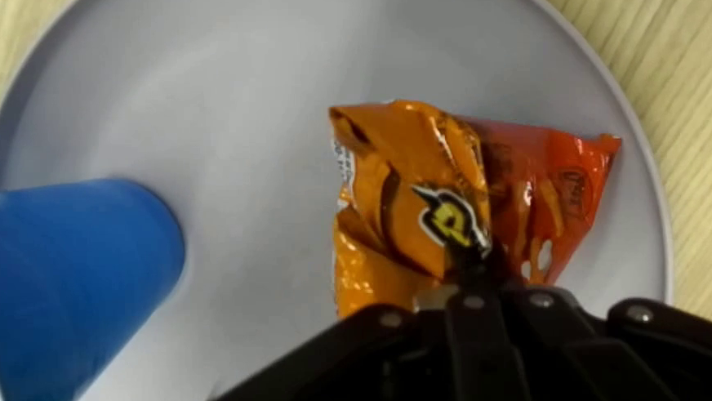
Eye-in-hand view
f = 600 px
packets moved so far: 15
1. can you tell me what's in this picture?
a black gripper is at a shiny orange and red packet on a round grey plate, with a blue cup off to the left.
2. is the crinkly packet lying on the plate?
yes, it is
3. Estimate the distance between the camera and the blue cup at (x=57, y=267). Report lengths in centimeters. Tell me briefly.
It's about 16.2 cm away.
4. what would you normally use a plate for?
serving or holding food
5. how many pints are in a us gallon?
there are 8 pints in a us gallon.
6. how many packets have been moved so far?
15 packets
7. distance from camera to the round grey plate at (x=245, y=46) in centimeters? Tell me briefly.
Roughly 22.2 cm from the viewpoint.
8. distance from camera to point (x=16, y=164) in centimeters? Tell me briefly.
I'd estimate 23.8 cm.
